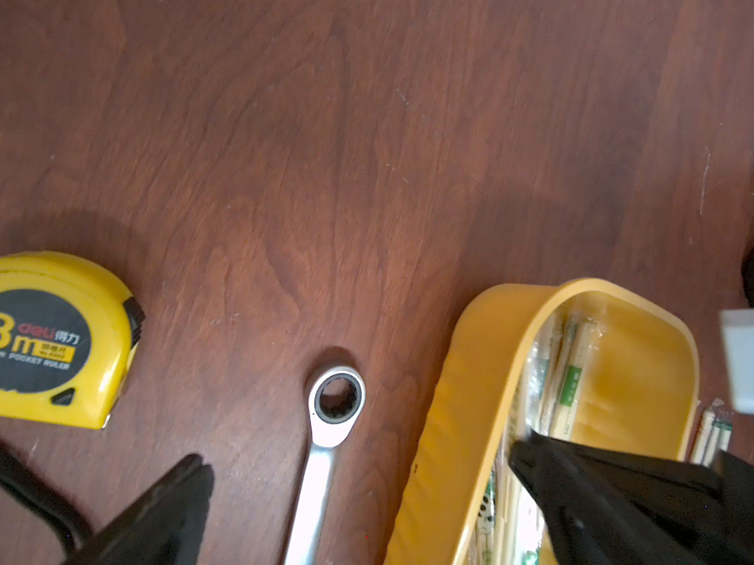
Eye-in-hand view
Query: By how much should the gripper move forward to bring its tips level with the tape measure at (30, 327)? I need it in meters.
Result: 0.032m
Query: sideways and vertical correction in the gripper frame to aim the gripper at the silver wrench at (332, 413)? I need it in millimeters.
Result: left 26mm, down 64mm
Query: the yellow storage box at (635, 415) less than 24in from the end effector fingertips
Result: yes
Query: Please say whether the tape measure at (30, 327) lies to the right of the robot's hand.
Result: no
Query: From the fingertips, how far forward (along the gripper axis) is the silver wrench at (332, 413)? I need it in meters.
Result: 0.068m
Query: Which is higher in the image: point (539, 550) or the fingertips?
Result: the fingertips
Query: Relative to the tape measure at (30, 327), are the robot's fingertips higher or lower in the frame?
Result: lower
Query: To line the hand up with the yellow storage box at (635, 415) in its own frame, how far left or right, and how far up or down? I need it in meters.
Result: right 0.185m, down 0.119m
